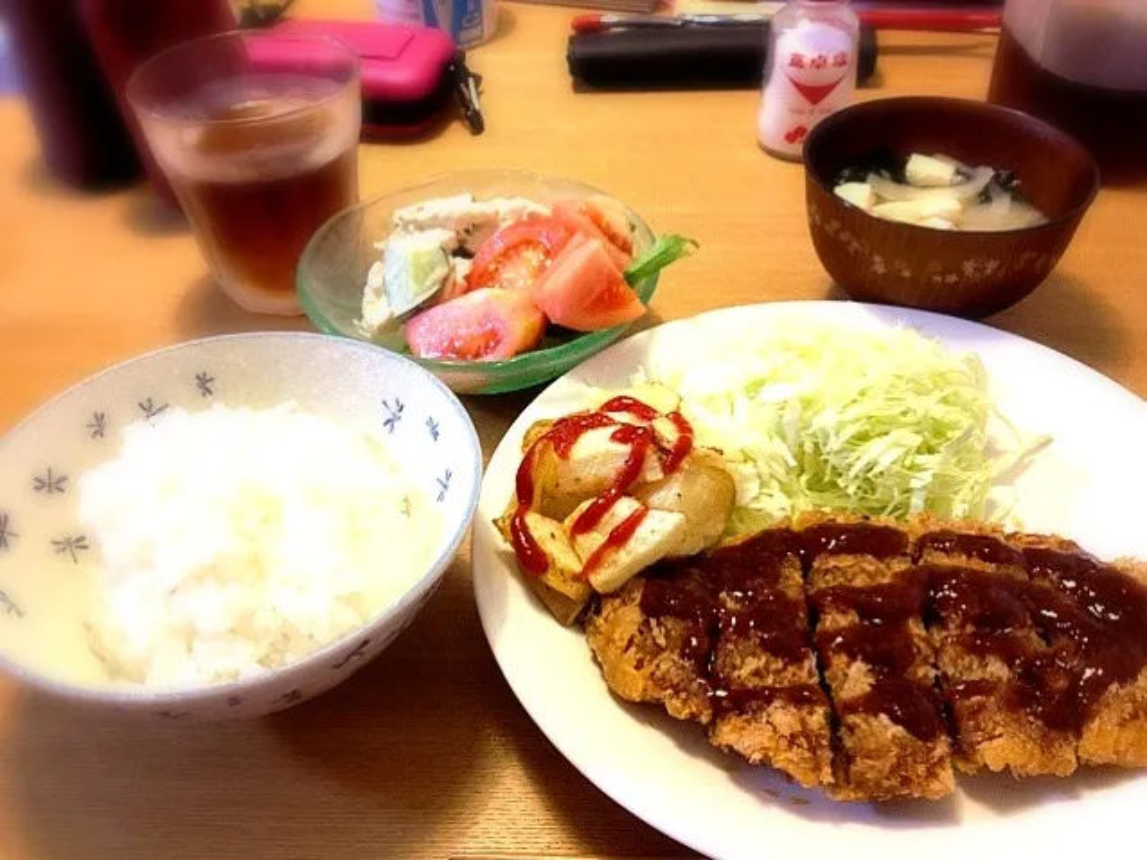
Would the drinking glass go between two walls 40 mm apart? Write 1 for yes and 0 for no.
0
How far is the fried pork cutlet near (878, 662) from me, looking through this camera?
about 380 mm
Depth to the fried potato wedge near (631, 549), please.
about 400 mm
